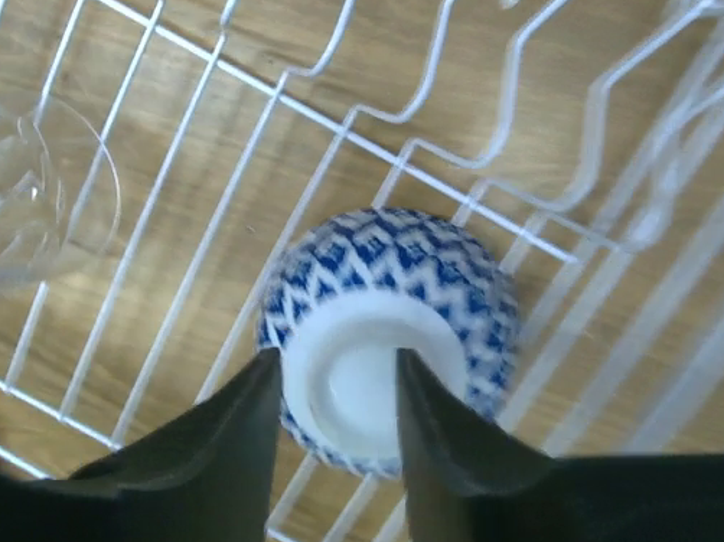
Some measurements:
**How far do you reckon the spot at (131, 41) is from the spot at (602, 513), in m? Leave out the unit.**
0.285

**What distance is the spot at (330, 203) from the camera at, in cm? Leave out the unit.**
26.6

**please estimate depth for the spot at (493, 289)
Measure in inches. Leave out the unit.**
8.5

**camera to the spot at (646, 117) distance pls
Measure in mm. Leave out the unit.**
243

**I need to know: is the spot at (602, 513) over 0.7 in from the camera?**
Yes.

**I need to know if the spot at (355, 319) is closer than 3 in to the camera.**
No.

